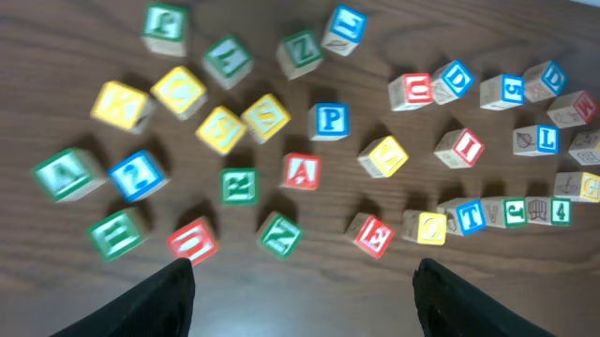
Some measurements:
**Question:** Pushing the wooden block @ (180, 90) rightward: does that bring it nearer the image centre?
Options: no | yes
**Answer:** yes

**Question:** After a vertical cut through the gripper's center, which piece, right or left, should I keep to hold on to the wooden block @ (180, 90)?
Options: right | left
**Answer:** left

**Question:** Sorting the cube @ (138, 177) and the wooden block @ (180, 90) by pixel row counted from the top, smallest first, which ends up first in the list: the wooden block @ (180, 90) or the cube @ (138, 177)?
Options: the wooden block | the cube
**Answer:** the wooden block

